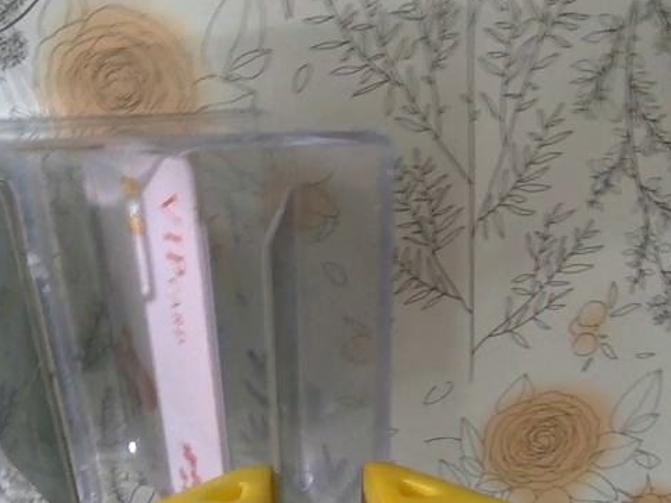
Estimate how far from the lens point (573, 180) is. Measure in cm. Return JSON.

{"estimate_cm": 16.2}

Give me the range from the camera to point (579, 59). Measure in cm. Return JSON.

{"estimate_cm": 15.3}

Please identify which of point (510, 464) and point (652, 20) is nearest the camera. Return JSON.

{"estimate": "point (652, 20)"}

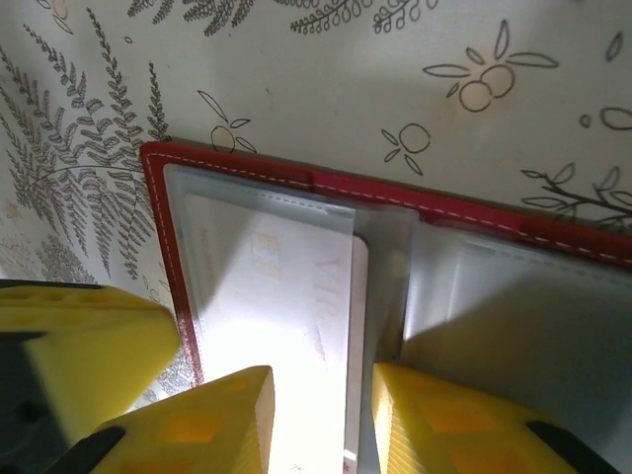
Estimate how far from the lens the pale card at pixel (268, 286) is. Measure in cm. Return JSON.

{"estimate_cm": 10.4}

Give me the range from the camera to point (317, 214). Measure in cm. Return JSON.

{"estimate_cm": 8.5}

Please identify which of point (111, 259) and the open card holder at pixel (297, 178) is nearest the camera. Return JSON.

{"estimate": "open card holder at pixel (297, 178)"}

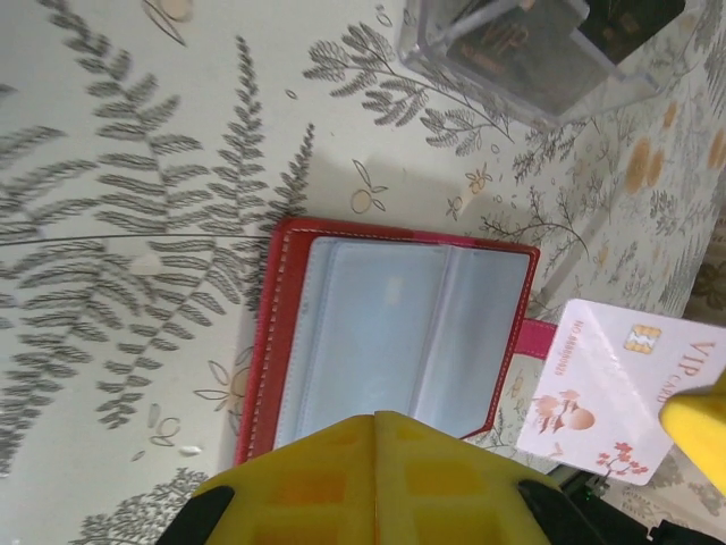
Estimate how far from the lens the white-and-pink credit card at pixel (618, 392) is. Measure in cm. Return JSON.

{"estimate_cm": 16.6}

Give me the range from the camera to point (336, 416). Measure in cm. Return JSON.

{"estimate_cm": 15.2}

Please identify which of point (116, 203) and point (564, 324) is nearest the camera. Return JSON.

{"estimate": "point (116, 203)"}

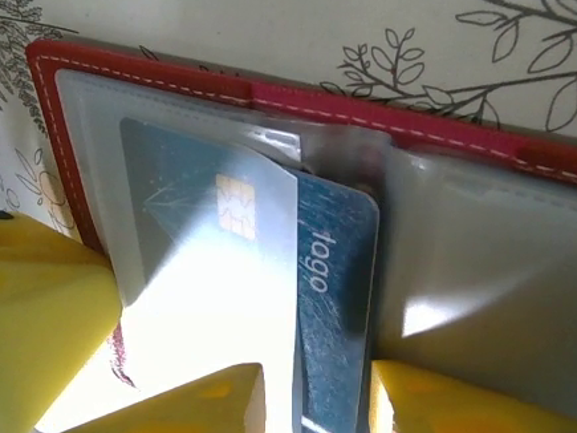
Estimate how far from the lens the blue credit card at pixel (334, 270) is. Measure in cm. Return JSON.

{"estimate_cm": 8.7}

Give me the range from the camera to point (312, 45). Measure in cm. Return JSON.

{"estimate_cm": 7.9}

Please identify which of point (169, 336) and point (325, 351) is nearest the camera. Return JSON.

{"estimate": "point (325, 351)"}

